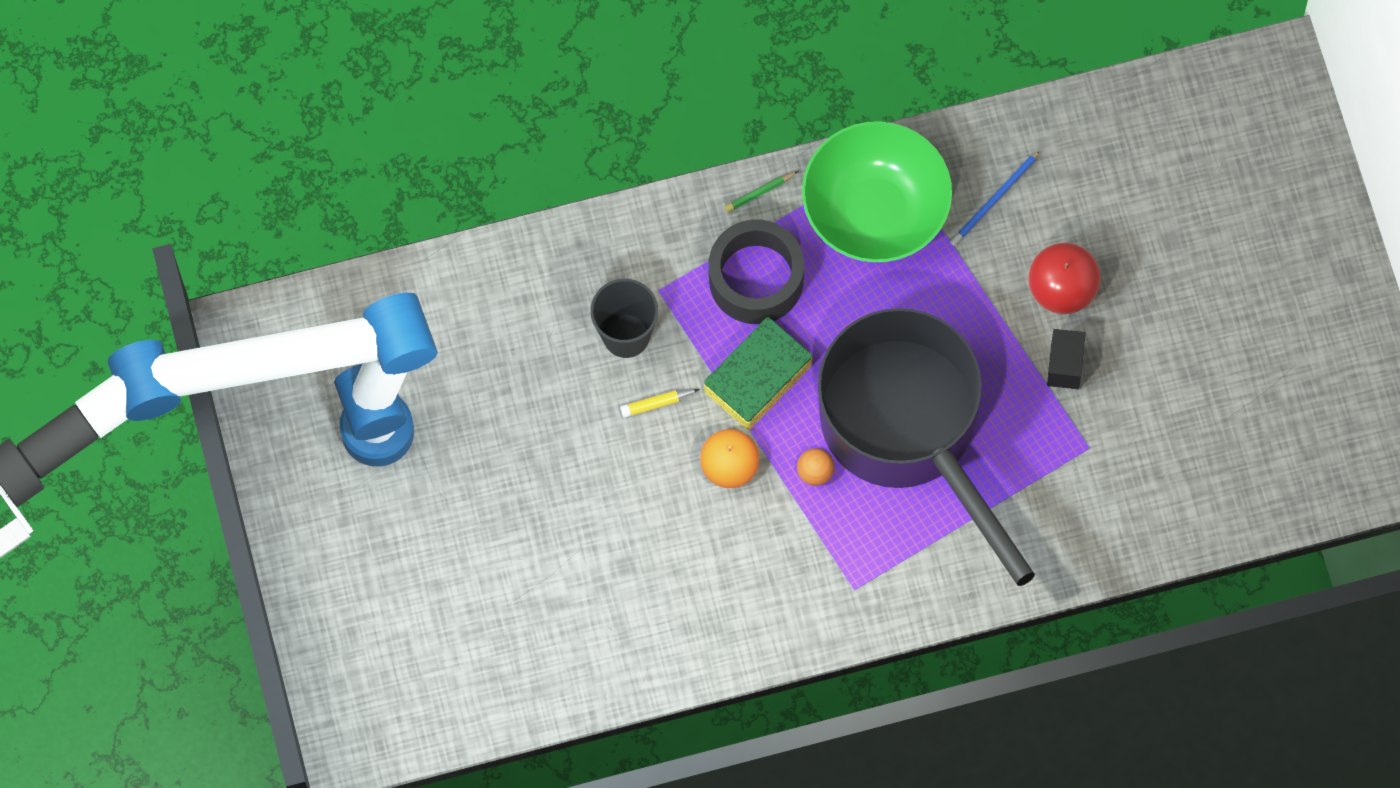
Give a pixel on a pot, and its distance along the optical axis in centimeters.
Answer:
[908,411], 557.1 centimeters

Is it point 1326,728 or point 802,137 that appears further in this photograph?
point 802,137

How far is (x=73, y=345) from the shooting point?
656.9 centimetres

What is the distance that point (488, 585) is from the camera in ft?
18.121

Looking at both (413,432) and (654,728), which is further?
(654,728)

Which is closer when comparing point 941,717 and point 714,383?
point 941,717

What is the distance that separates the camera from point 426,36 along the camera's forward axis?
21.956 feet

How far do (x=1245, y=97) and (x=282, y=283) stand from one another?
3.456 feet

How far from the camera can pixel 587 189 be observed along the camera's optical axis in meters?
6.625

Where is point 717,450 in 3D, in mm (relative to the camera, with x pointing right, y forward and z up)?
(18, 5508, -59)

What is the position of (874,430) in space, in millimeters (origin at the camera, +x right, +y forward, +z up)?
(184, 5565, -38)

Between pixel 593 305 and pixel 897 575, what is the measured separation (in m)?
0.426

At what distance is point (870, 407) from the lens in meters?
5.573

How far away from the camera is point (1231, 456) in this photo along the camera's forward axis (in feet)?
18.231

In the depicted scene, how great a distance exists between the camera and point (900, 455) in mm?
5556

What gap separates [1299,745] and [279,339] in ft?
4.014

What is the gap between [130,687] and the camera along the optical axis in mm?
6431

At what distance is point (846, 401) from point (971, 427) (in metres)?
0.153

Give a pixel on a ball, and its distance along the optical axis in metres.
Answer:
(815,467), 5.516 metres
